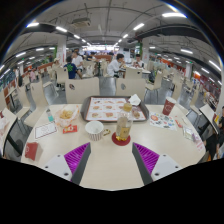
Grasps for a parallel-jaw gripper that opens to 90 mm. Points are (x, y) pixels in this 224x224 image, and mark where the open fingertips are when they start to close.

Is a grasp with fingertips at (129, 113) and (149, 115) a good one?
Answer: No

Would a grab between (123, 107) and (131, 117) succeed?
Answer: Yes

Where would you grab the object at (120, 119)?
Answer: [[116, 110], [136, 115]]

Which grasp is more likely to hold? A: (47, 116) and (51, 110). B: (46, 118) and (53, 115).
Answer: A

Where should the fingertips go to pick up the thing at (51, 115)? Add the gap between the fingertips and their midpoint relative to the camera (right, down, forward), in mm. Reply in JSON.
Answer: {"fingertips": [[45, 115], [52, 111]], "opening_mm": 52, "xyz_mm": [-384, 13, 425]}

